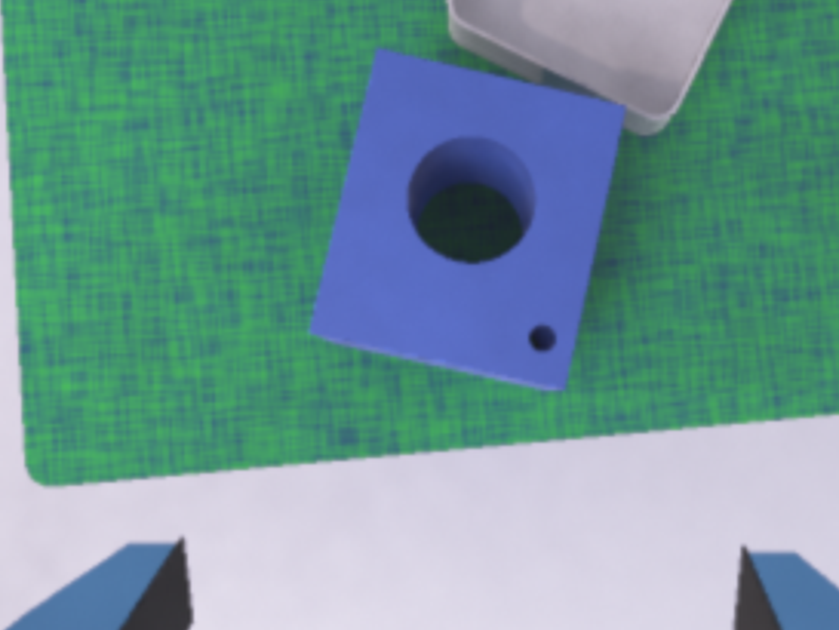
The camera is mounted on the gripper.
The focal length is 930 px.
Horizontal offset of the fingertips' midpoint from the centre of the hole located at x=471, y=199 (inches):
3.6
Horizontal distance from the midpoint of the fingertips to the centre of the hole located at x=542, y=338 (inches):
2.0
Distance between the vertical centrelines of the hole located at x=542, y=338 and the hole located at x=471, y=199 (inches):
2.1
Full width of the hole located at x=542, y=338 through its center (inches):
0.4
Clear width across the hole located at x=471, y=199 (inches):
1.7
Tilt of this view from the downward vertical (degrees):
5
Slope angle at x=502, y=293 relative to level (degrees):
0
